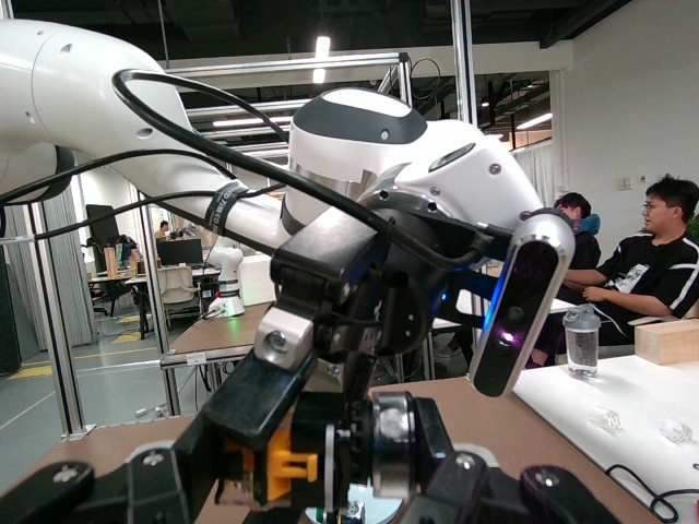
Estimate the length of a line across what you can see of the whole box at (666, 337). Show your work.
Actual span ≈ 12.1 cm
Opposite edges: (666, 322), (666, 364)
Span in the image = 364 - 322 = 42 px
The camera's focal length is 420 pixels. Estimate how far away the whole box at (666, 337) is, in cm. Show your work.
Depth = focal length × actual span / span in the image = 420 × 12.1 / 42 = 121.0 cm
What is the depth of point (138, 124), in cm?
34.5
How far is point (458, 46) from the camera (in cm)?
113.3
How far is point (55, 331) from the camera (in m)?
1.090
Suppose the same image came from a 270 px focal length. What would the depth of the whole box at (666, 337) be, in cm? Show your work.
Depth = focal length × actual span / span in the image = 270 × 12.1 / 42 = 77.8 cm
